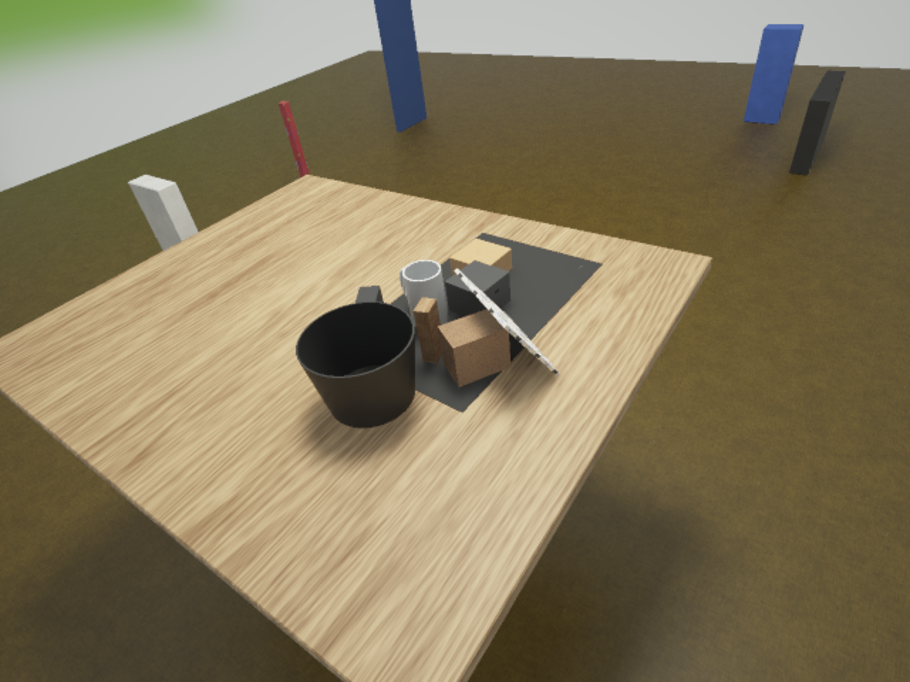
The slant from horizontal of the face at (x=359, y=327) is 82°.
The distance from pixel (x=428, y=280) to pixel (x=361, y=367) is 18 cm.
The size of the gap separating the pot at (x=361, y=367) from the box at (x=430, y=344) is 2 cm.
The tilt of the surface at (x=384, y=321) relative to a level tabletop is 82°.
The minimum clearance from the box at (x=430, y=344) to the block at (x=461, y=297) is 9 cm.
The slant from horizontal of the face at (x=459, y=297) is 90°.
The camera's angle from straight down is 51°.
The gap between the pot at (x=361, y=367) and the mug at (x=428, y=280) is 9 cm.
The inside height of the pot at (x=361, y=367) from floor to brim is 11 cm.
